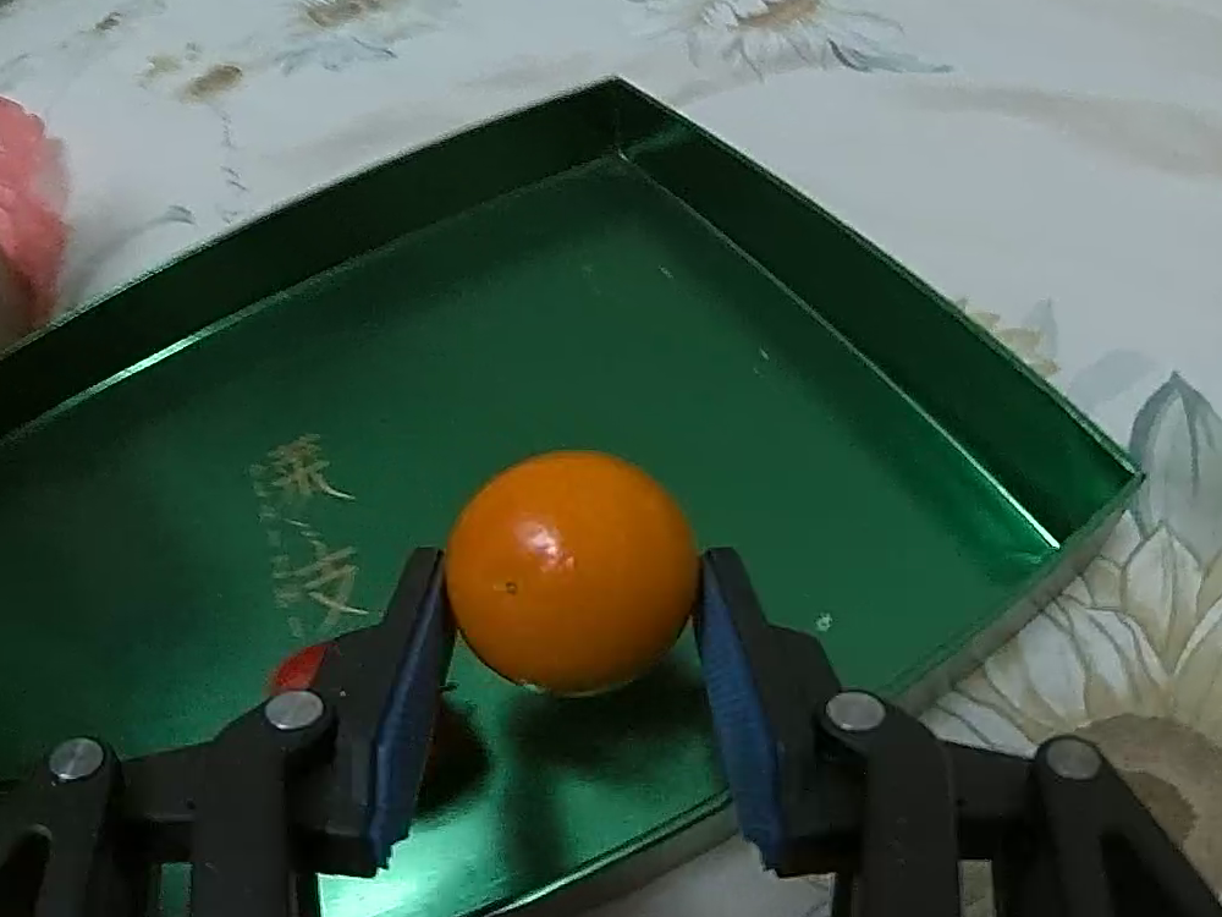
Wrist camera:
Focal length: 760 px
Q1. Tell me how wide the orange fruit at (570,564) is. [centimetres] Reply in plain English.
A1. The real width of the orange fruit at (570,564) is roughly 3.8 centimetres.

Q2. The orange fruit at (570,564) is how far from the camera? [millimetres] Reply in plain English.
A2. The orange fruit at (570,564) sits 100 millimetres from the camera.

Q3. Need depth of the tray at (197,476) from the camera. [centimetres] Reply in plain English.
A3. From the viewpoint of this photo, the tray at (197,476) is 19.8 centimetres away.

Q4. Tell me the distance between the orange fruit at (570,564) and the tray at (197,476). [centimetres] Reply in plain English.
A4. A straight line from the orange fruit at (570,564) to the tray at (197,476) would be 14.6 centimetres long.

